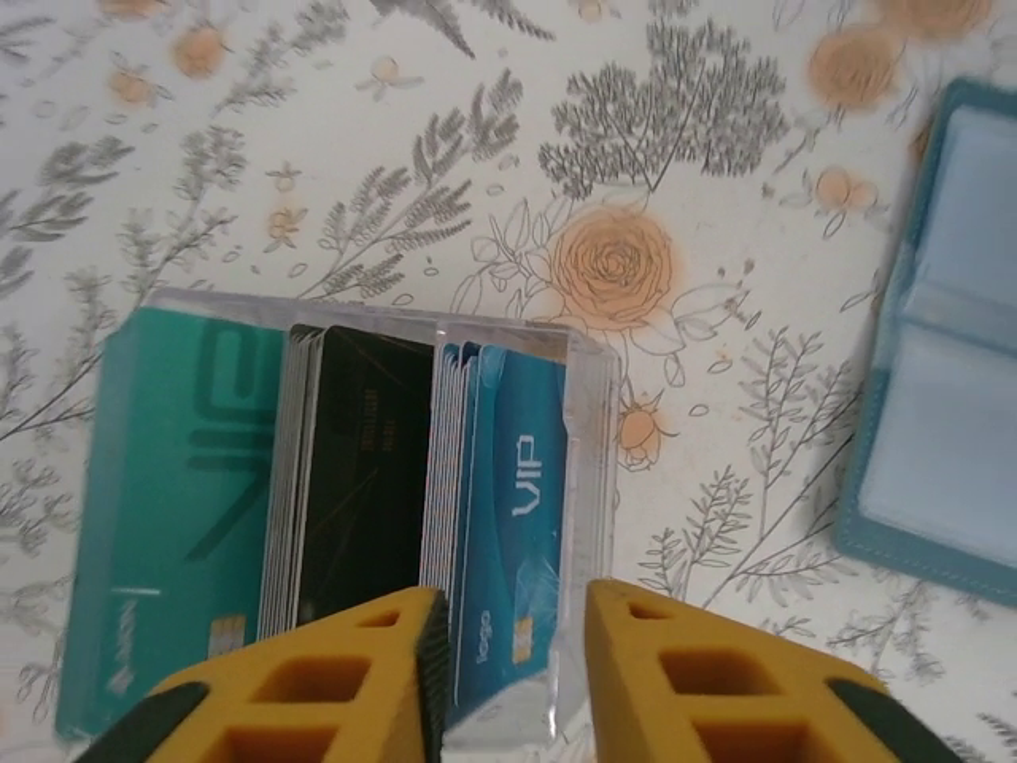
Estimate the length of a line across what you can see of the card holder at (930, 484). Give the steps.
Actual span ≈ 13.2 cm
Edge pixels: (925, 158), (925, 577)
Span in the image = 577 - 158 = 419 px
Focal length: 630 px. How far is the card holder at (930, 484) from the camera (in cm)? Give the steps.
Distance from the camera = focal length × actual span / span in the image = 630 × 13.2 / 419 = 19.8 cm
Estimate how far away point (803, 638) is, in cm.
19.2
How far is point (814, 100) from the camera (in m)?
0.209
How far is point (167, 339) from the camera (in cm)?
13.7
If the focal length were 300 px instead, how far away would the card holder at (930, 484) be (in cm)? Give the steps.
Distance from the camera = focal length × actual span / span in the image = 300 × 13.2 / 419 = 9.5 cm
